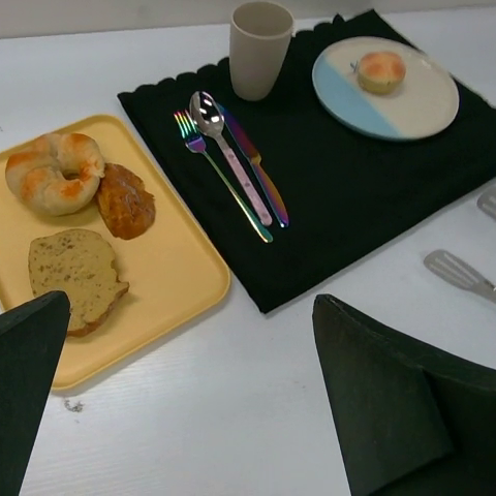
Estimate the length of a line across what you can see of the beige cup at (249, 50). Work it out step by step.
Real span ≈ 7.0 cm
Opposite edges: (229, 49), (286, 52)
Span in the image = sqrt((286 - 229)^2 + (52 - 49)^2) = 57 px
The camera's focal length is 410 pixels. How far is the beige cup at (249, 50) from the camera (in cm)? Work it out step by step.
Depth = focal length * real span / span in the image = 410 * 7.0 / 57 = 50.4 cm
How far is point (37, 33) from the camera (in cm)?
61.2
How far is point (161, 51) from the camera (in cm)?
60.9
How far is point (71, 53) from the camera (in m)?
0.599
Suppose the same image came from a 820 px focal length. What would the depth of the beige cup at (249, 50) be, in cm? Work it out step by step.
Depth = focal length * real span / span in the image = 820 * 7.0 / 57 = 100.7 cm
